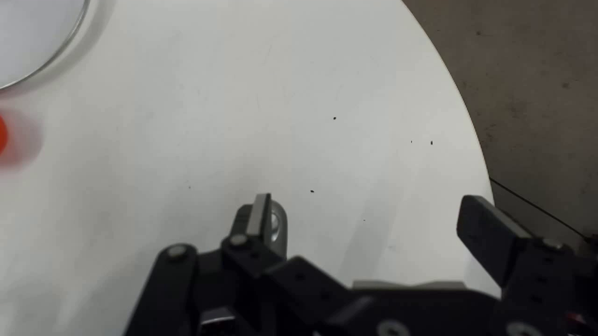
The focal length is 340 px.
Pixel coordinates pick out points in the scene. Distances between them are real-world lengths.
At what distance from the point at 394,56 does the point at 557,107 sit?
1.25 metres

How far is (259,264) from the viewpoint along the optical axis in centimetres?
10.4

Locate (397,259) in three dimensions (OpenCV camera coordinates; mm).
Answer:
(106, 98, 368)

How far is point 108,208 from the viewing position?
331 mm

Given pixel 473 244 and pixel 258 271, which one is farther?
pixel 473 244

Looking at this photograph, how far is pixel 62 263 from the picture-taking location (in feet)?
1.05

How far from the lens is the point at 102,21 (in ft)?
1.14

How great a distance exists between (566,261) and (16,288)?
0.41 meters

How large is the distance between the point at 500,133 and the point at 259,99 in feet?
3.84

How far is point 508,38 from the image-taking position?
128.2 cm

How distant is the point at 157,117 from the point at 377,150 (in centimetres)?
23.1

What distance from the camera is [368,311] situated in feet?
0.26

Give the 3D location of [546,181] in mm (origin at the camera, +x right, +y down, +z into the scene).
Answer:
(904, 49, 1253)

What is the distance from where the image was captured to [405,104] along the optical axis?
0.38 meters

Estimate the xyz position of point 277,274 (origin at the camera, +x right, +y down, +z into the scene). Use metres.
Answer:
(-0.006, 0.029, 0.093)

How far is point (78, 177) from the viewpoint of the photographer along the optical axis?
0.33 m

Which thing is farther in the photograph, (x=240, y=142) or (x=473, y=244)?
(x=240, y=142)

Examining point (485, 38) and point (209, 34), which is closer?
point (209, 34)

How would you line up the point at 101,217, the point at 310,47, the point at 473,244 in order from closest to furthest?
the point at 473,244 → the point at 101,217 → the point at 310,47

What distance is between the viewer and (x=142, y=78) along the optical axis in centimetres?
34.5

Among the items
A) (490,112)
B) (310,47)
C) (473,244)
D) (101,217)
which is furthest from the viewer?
(490,112)

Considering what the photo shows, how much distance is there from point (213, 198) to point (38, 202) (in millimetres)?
161

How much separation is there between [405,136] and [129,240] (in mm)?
303
